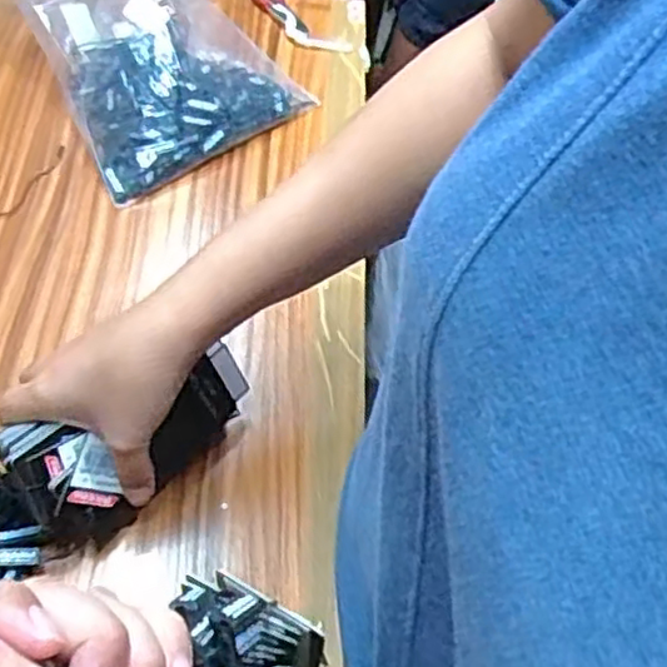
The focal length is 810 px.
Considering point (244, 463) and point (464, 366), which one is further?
point (244, 463)

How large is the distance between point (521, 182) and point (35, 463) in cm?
30.7

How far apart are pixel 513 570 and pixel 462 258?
7.6cm

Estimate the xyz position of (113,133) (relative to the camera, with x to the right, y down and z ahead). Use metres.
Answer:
(-0.169, -0.154, 0.601)

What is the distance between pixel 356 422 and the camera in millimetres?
522

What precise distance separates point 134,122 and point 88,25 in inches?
6.90

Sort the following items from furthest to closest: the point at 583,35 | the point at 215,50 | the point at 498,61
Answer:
the point at 215,50 > the point at 498,61 > the point at 583,35

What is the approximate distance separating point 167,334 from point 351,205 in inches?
4.23

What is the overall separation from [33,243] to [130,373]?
21.9cm

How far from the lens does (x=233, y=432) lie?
50.2 cm

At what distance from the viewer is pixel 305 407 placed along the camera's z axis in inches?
20.44

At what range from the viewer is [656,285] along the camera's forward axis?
178 mm

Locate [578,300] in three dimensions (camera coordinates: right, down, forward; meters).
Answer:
(0.056, -0.008, 0.189)

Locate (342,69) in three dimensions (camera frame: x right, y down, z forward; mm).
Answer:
(7, -236, 704)

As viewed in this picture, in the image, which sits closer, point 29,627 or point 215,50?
point 29,627

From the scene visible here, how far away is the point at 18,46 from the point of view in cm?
65.7

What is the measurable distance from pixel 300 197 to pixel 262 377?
0.170 metres

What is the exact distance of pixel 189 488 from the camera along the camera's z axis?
1.575 ft

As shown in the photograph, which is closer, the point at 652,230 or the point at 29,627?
the point at 652,230

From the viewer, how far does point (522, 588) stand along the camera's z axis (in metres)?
0.194

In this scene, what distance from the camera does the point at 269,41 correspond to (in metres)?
0.738

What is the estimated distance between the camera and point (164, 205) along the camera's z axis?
59.4cm

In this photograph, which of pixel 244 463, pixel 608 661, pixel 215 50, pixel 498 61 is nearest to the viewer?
pixel 608 661
